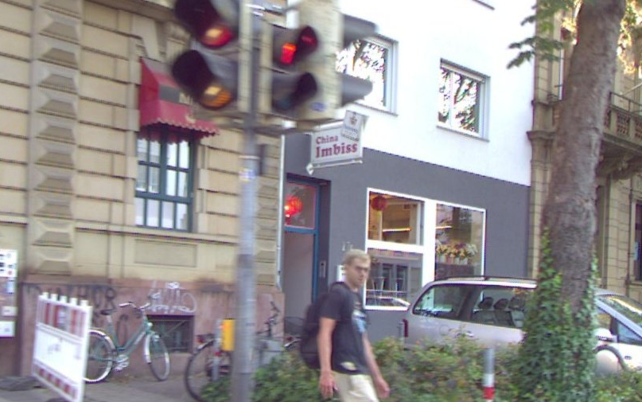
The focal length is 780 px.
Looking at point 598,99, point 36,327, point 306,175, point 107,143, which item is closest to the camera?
point 598,99

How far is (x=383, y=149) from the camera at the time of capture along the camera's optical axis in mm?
15448

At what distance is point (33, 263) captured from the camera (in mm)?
9525

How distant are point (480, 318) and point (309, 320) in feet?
20.0

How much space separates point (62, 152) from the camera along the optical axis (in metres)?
9.88

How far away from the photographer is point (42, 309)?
28.7 ft

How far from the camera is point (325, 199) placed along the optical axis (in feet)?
46.7

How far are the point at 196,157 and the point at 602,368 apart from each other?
6.15 m

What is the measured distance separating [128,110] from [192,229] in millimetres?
1931

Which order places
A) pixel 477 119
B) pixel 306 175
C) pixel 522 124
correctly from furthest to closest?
pixel 522 124 > pixel 477 119 > pixel 306 175

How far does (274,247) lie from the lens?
1304cm

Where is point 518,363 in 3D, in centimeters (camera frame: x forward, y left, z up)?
(740, -176, -143)

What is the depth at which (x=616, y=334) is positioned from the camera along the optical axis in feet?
33.1

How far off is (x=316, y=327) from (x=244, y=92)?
1.70 meters

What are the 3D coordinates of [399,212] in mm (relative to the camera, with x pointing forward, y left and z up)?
(18867, -1763, -266)

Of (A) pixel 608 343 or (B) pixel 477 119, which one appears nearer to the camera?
(A) pixel 608 343

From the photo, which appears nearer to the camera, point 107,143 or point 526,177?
point 107,143

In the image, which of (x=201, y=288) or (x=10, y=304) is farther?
(x=201, y=288)

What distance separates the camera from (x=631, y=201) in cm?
2513

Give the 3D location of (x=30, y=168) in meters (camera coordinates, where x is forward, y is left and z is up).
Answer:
(9.60, 3.68, 0.42)

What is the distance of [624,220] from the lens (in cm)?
2370

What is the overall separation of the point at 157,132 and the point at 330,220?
403 centimetres

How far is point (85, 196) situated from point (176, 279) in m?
1.82
